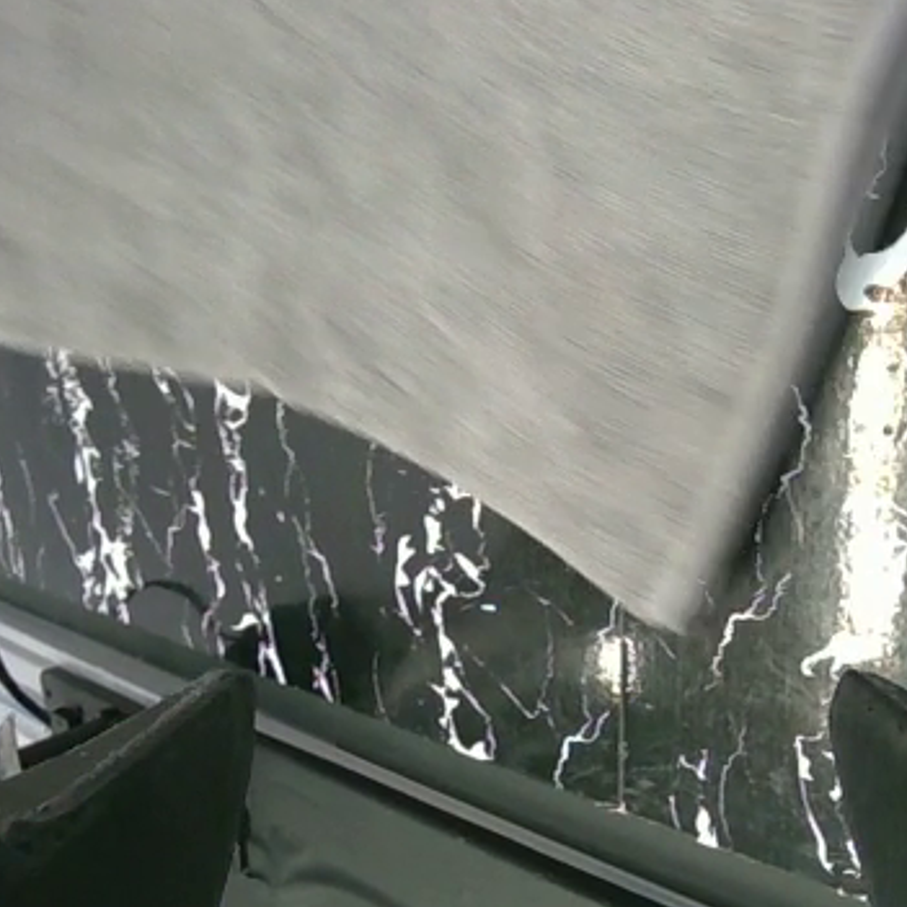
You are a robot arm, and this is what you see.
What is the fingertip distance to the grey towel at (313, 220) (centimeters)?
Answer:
23.0
